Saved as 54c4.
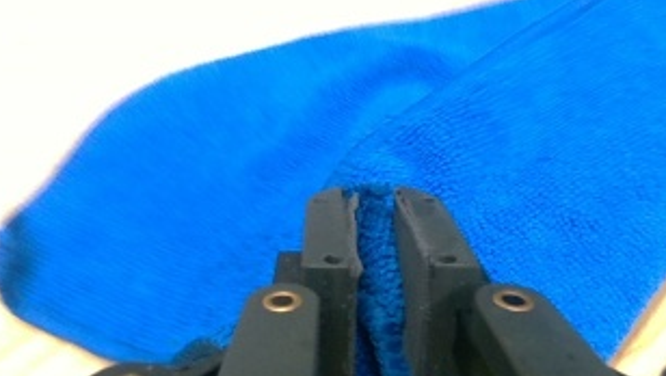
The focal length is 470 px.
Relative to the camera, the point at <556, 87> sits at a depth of 17 cm.
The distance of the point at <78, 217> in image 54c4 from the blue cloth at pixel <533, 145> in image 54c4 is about 15 cm.
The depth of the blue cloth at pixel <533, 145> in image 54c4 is 15 cm.
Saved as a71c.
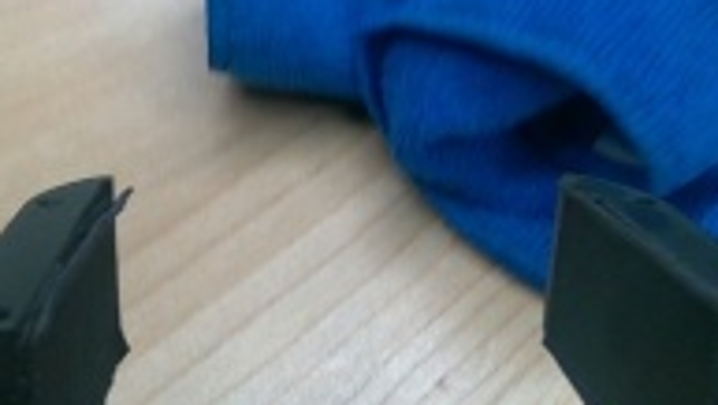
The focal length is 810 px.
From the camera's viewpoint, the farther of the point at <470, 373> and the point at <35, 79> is the point at <35, 79>.
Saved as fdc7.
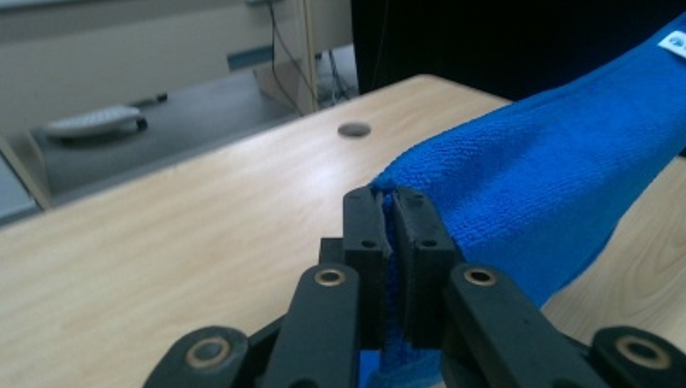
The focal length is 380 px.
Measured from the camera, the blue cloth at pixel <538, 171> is 16 cm away.
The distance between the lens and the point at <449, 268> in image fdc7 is 8 cm.
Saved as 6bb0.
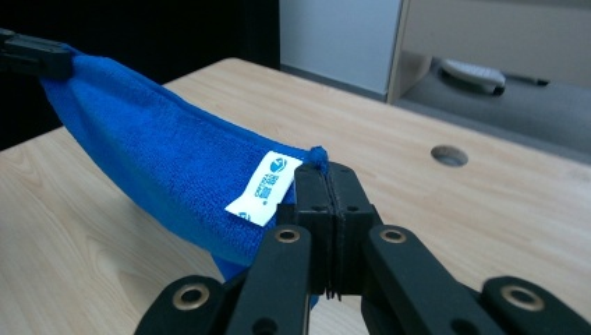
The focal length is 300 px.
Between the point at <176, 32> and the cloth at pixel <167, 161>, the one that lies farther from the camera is the point at <176, 32>.
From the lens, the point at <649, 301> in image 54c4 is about 15 cm away.
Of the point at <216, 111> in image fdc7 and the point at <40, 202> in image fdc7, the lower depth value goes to the point at <40, 202> in image fdc7.
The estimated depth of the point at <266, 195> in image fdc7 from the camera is 43 cm.
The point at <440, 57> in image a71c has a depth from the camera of 18 cm.
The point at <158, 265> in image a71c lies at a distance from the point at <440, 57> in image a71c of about 8 cm.
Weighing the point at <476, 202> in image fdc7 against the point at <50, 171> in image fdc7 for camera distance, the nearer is the point at <476, 202> in image fdc7.
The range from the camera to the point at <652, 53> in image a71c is 17 cm.
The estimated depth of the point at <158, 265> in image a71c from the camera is 17 cm.
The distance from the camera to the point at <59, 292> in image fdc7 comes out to 33 cm.
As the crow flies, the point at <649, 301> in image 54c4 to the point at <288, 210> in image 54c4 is 12 cm.
